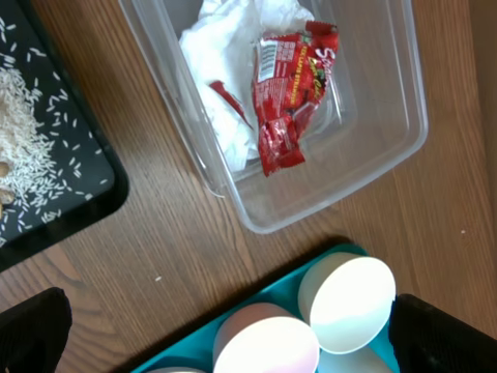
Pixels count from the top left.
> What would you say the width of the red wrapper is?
6.0 centimetres
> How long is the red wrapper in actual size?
12.3 centimetres
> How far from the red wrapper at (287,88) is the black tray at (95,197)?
19.6 centimetres
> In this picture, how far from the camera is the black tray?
30.1 centimetres
